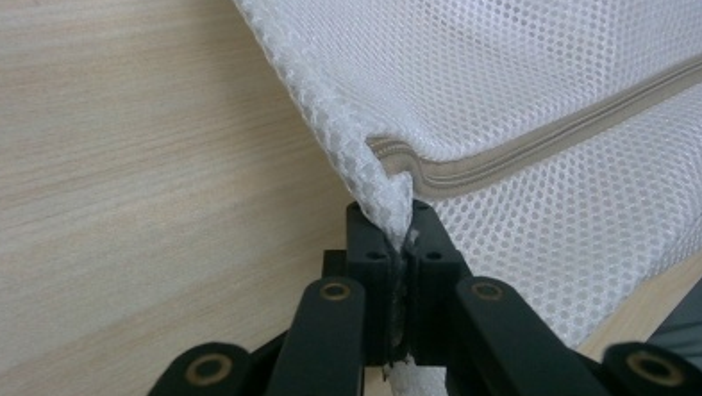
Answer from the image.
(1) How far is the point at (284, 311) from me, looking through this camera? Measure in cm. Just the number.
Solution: 11.9
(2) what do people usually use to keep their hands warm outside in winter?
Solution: gloves or mittens
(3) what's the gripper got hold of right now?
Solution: the edge of some white mesh fabric
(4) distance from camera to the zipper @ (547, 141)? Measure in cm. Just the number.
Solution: 16.4
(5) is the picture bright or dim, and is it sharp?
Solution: fairly well lit, slightly soft
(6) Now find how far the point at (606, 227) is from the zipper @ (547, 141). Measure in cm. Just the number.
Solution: 4.2
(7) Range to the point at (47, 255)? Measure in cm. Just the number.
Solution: 10.1
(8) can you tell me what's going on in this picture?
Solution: a black gripper is pinching a corner of a white mesh item with a beige zipper, lying on a light wood-look surface.
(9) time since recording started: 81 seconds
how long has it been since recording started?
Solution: 81 seconds
